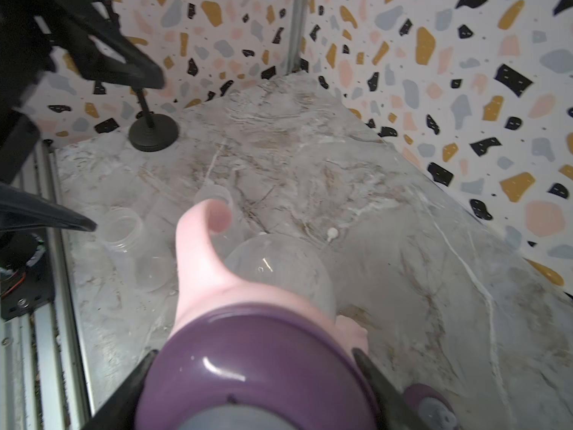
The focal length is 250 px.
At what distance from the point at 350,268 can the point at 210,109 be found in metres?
0.506

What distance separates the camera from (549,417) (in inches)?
14.84

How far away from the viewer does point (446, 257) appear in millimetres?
494

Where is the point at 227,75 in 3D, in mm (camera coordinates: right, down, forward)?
(-177, -381, 734)

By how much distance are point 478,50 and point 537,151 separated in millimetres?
184

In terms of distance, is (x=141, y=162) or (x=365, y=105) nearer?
(x=141, y=162)

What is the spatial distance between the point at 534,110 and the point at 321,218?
362 millimetres

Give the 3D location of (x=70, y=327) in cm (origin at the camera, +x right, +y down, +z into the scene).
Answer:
(-32.7, 15.8, 34.3)

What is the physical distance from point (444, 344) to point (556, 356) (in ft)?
0.531

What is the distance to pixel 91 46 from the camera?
167 millimetres

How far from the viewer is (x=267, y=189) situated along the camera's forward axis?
529 mm

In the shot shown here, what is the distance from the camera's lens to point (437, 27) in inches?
19.97

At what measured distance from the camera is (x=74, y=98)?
1.767 ft

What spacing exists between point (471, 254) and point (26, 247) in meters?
0.766

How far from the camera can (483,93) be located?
493 mm

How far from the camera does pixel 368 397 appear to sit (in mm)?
77

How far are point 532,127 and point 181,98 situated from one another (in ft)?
2.464

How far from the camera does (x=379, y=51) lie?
60.7 centimetres

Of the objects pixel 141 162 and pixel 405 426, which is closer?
pixel 405 426

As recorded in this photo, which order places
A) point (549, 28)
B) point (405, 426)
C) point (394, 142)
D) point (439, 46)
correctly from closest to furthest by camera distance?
point (405, 426) → point (549, 28) → point (439, 46) → point (394, 142)

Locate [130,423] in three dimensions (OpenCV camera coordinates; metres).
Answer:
(-0.048, 0.060, 0.072)

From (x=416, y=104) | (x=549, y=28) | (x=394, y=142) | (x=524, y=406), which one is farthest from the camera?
(x=394, y=142)

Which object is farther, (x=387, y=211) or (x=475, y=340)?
(x=387, y=211)
